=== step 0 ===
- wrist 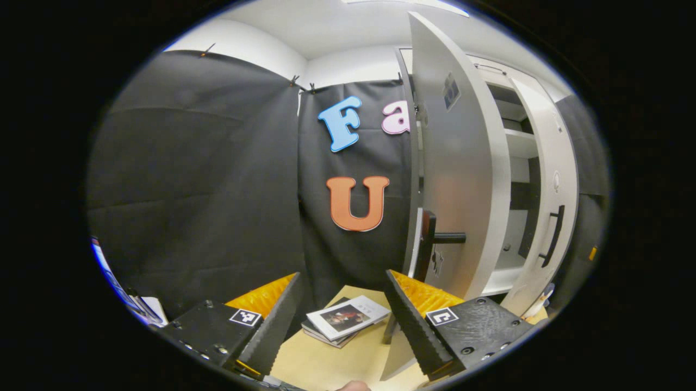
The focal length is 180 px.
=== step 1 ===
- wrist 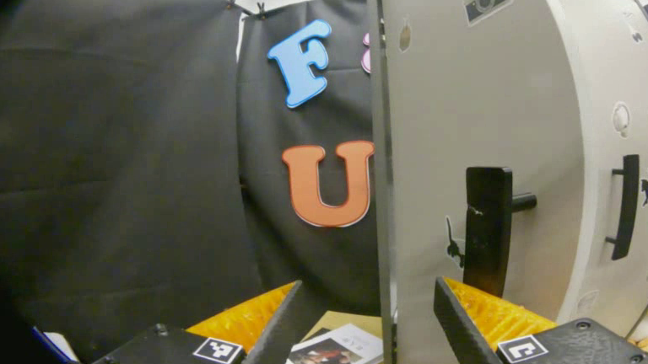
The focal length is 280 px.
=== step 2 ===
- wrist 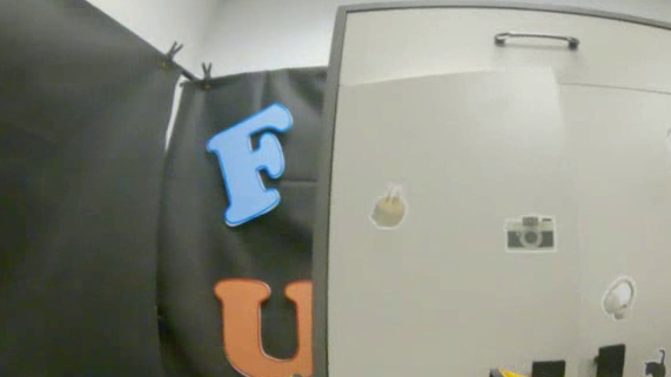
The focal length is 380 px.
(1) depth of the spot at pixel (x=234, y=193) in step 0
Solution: 23 inches.
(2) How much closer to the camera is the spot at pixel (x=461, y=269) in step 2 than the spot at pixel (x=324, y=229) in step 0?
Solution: 24 inches.
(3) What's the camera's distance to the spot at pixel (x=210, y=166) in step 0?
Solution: 19 inches.
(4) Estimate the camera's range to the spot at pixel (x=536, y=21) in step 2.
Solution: 17 inches.
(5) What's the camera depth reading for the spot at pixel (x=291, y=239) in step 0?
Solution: 33 inches.
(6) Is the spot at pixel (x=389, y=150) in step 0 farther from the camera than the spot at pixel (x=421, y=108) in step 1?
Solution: Yep.
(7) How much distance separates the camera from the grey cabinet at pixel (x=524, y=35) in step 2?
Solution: 16 inches.
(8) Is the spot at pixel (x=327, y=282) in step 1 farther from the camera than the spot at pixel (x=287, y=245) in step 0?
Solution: Yep.
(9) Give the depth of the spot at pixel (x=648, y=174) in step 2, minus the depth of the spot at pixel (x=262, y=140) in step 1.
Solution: -25 inches.
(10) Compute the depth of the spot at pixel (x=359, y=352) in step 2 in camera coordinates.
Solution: 13 inches.
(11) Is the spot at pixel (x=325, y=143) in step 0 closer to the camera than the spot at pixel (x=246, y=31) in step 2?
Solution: Yep.
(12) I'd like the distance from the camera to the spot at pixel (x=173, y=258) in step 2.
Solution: 37 inches.
